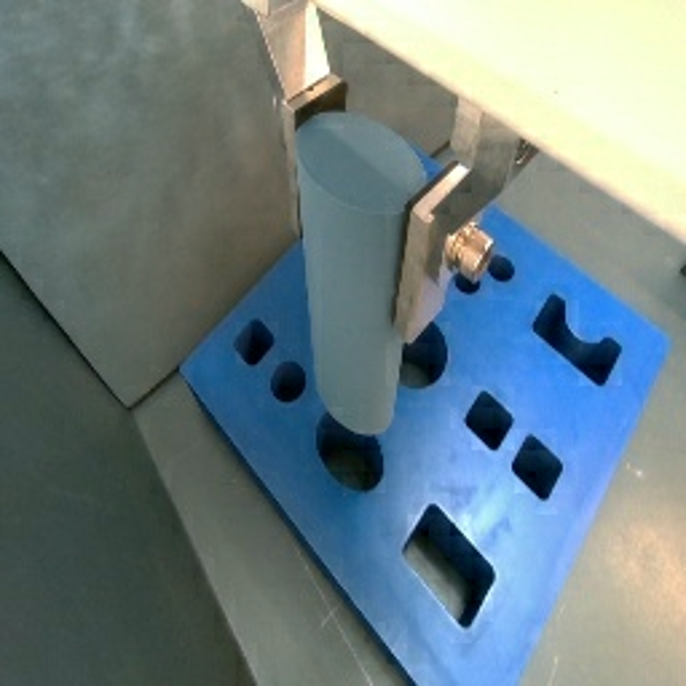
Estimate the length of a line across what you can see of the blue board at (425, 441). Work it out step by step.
True size ~ 23.0 cm
Edge pixels: (318, 555), (583, 275)
Size in pixels = sqrt((583 - 318)**2 + (555 - 275)**2) = 386 px
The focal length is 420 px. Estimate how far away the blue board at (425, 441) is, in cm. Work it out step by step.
Depth = focal length * true size / size in pixels = 420 * 23.0 / 386 = 25.0 cm
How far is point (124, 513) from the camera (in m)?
0.238
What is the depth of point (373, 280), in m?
0.129
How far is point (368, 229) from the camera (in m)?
0.116
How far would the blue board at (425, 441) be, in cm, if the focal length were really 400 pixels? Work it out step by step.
Depth = focal length * true size / size in pixels = 400 * 23.0 / 386 = 23.8 cm
